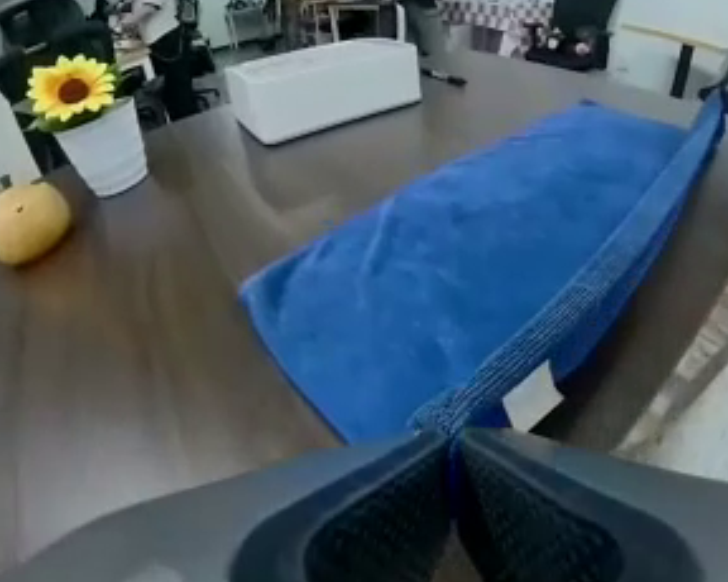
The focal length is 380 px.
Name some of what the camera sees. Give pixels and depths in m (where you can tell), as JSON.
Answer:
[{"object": "blue towel", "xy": [486, 269], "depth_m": 0.253}, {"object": "sunflower pot", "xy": [84, 122]}]

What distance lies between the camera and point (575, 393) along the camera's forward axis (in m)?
0.178

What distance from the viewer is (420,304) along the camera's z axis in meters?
0.241

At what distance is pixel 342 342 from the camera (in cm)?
23.1

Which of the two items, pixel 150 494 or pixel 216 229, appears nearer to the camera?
pixel 150 494

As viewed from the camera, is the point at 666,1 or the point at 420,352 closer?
the point at 420,352

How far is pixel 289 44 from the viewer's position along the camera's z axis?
4750 mm

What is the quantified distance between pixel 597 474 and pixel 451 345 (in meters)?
0.144

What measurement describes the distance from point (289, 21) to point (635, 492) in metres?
5.927

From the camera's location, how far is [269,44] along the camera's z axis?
16.635 feet

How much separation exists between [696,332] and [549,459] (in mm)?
189

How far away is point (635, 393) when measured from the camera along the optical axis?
170mm

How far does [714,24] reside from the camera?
1353 millimetres

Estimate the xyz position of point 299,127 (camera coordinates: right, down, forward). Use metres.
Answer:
(-0.091, -0.214, 0.485)

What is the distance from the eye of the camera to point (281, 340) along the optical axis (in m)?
0.240

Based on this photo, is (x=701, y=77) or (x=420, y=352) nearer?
(x=420, y=352)

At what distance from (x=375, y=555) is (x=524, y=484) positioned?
38mm

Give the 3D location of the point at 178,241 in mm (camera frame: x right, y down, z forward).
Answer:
(-174, -43, 348)
